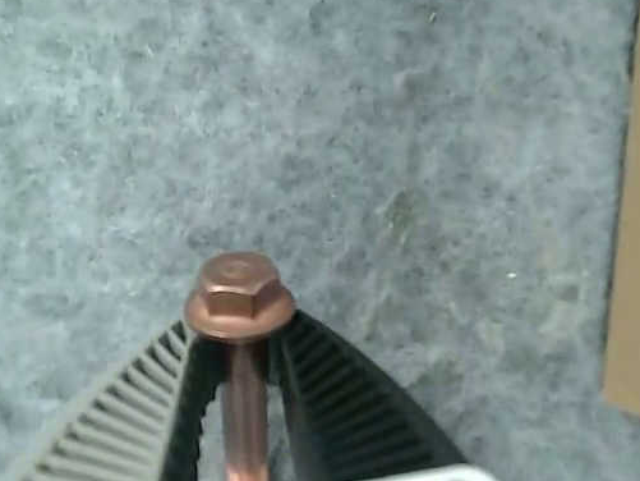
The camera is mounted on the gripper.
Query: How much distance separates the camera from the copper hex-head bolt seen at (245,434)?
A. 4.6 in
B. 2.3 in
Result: A
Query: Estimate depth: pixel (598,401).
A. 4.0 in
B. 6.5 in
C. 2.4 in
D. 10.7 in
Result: B
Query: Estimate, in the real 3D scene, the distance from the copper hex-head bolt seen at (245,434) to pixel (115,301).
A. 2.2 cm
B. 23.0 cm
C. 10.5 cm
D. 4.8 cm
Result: D
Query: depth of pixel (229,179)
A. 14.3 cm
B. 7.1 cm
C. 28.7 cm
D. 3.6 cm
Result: A
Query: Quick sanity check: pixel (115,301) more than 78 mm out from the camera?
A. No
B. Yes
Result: B
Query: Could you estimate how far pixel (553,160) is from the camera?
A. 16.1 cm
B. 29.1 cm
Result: A
